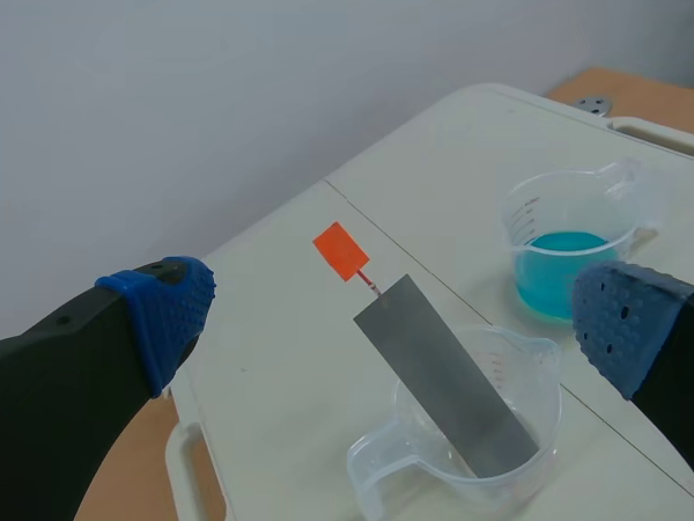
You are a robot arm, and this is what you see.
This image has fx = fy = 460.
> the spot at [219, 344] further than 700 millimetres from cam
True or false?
false
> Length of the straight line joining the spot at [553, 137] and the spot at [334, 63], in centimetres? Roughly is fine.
~35 centimetres
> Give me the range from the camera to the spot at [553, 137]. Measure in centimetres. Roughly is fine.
~50 centimetres
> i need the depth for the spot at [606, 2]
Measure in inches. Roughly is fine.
~36 inches
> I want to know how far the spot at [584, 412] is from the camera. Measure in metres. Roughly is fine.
~0.30 metres
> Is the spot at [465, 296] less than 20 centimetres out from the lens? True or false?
false
